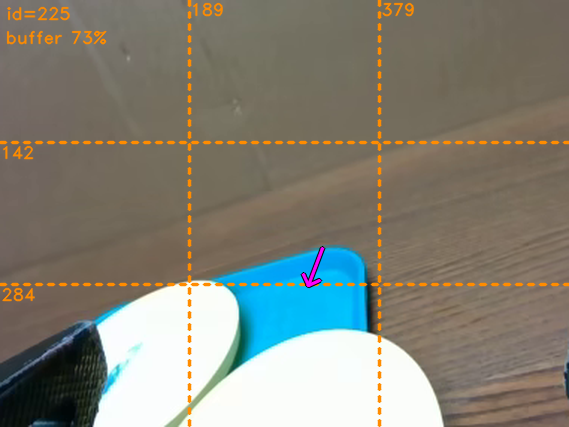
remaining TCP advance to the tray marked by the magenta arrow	10.7 inches
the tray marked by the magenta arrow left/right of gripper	Left
